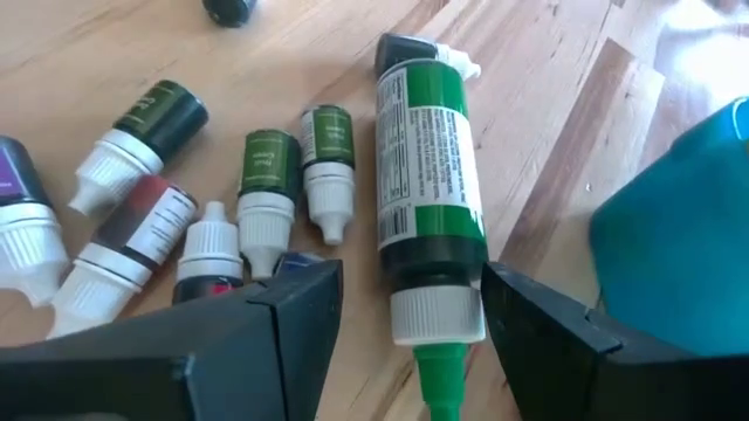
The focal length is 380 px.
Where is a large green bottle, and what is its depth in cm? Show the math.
Pixel: (430, 200)
Edge pixels: (378, 229), (482, 224)
Size in the image = √((482 - 378)² + (229 - 224)²) = 104 px
Physical size ≈ 3.2 cm
Depth = focal length × physical size / size in the image = 380 × 3.2 / 104 = 11.7 cm
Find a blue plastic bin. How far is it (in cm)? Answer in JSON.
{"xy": [678, 257], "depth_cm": 11.8}
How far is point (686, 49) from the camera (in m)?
0.256
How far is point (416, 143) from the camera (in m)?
0.122
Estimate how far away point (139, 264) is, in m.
0.100
